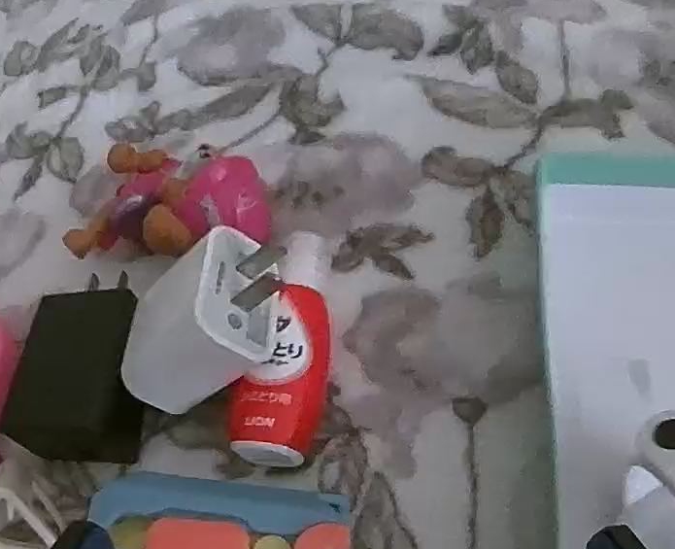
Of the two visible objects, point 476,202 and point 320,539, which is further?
point 476,202

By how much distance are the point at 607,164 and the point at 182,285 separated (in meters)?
0.135

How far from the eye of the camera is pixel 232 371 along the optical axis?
158 millimetres

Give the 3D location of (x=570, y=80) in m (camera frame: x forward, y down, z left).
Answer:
(0.234, -0.086, -0.098)

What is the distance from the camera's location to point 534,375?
0.171m

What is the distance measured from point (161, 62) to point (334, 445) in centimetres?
21.5

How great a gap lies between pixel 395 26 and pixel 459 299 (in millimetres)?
140

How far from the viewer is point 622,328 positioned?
170 mm

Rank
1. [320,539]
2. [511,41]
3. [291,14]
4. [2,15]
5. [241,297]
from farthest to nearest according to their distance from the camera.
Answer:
[2,15] → [291,14] → [511,41] → [241,297] → [320,539]

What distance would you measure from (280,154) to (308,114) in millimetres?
23

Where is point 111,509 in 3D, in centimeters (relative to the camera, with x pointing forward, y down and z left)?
(13.5, 5.8, 5.8)

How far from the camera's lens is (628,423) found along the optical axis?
0.506ft

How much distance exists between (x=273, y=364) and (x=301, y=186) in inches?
3.27

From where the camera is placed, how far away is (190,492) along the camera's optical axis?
0.142 metres

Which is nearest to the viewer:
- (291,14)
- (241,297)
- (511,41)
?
(241,297)

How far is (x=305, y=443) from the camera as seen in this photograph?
161 millimetres

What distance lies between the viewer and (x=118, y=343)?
0.567ft

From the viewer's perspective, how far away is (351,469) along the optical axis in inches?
6.49

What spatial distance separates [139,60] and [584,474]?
0.280 meters

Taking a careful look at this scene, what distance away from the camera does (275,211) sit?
22.0 cm

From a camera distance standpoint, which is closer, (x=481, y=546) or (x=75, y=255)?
(x=481, y=546)

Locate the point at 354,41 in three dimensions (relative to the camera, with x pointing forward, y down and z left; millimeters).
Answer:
(262, -108, -8)

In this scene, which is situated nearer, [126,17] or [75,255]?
[75,255]
